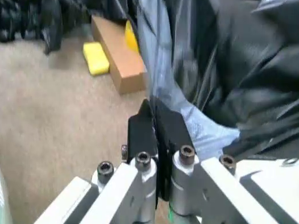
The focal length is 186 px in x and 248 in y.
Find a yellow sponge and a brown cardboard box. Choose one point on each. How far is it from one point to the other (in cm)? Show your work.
Yellow sponge: pixel (96, 60), depth ≈ 64.1 cm
Brown cardboard box: pixel (120, 54), depth ≈ 64.2 cm
Gap in the image plane ≈ 8.4 cm
Depth gap = 64.2 - 64.1 = 0.1 cm
Distance = sqrt(gap in the image plane^2 + depth gap^2) = sqrt(8.4^2 + 0.1^2) = 8.4 cm
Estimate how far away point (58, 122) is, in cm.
50.6
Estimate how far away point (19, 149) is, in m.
0.439
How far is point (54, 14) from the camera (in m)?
0.568
